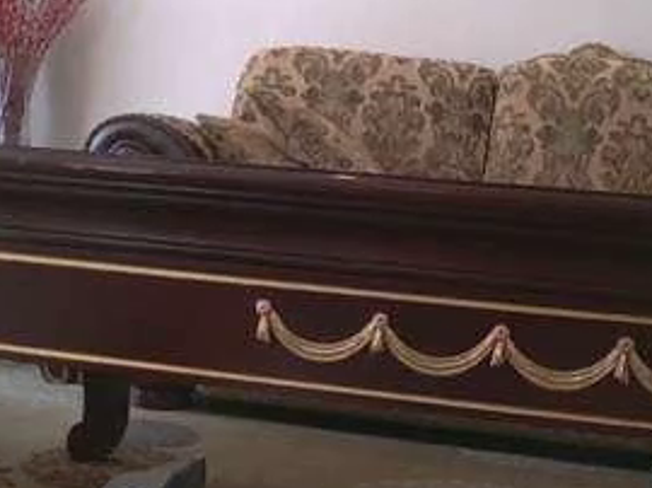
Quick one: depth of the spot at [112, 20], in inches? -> 128.3
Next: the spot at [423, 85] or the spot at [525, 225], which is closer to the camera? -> spot at [525, 225]
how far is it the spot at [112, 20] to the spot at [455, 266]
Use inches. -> 104.9
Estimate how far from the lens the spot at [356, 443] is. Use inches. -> 78.7
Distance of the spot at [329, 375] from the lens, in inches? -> 35.0
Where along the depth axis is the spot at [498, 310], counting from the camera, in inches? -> 33.3
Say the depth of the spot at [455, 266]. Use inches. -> 33.5
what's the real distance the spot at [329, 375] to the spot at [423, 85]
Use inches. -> 75.4
